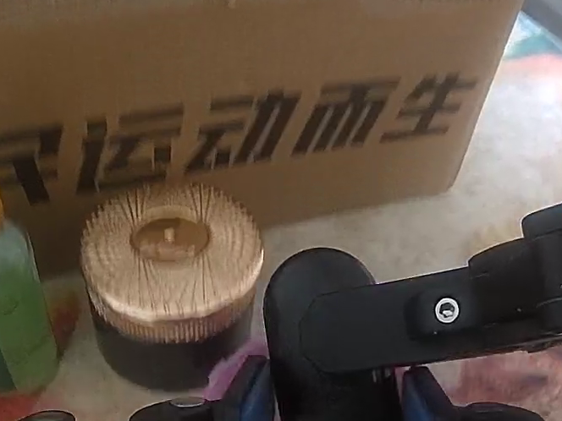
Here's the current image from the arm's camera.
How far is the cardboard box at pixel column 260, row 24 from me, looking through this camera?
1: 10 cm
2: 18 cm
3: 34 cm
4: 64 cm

2

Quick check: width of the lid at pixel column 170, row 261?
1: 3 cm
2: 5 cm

2

